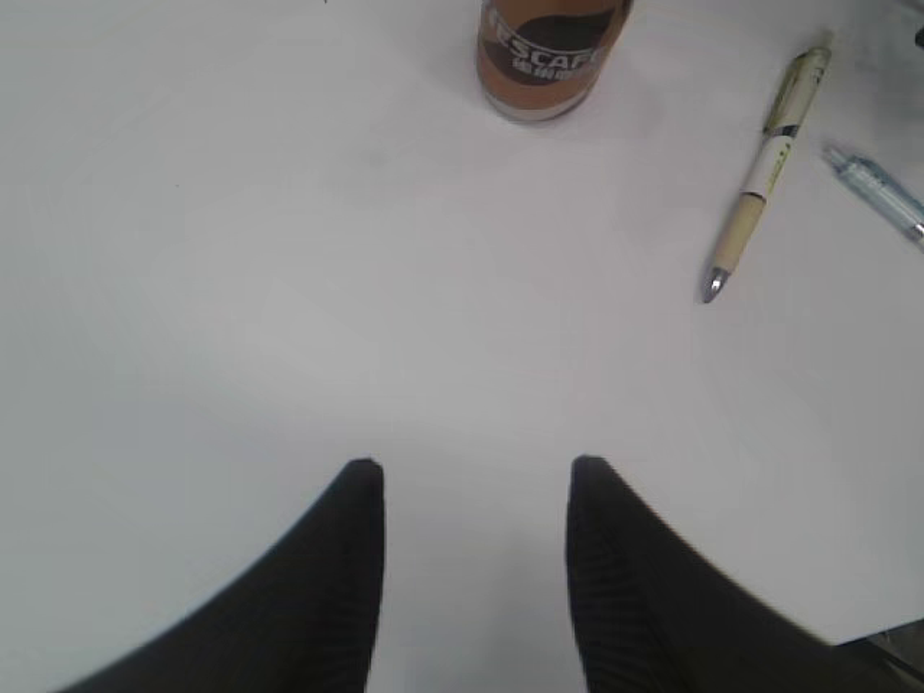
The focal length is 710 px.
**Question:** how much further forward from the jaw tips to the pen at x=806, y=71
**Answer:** 0.260 m.

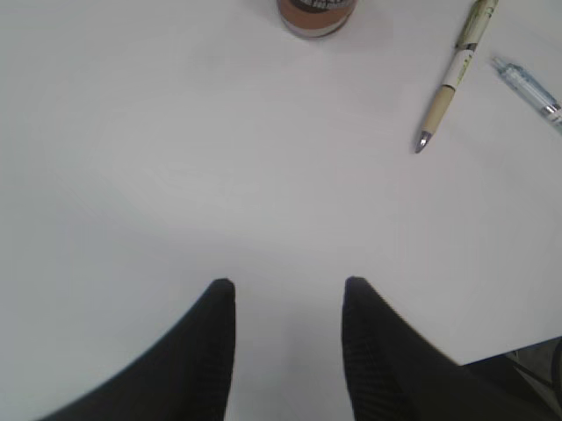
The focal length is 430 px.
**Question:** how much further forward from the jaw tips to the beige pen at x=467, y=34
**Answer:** 0.256 m.

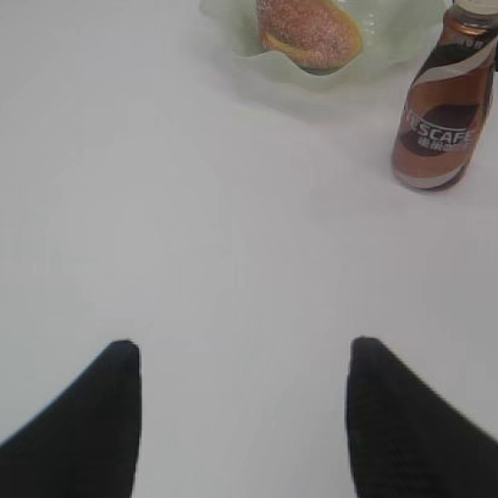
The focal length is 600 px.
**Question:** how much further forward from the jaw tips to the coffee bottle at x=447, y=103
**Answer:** 0.306 m.

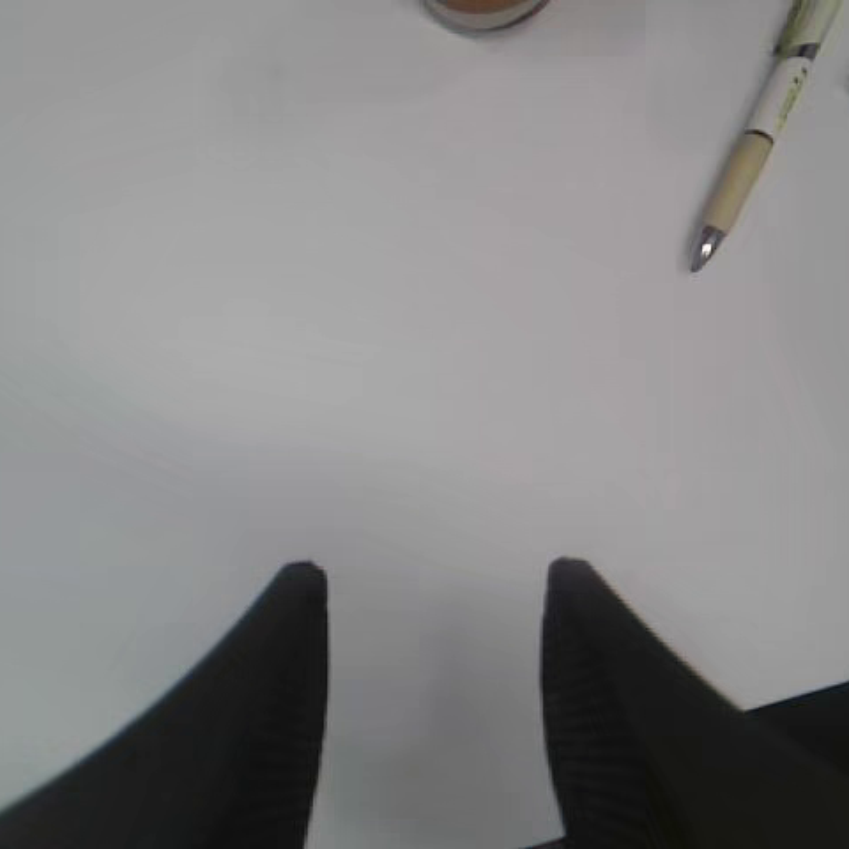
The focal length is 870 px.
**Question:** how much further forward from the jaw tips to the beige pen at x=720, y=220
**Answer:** 0.215 m.

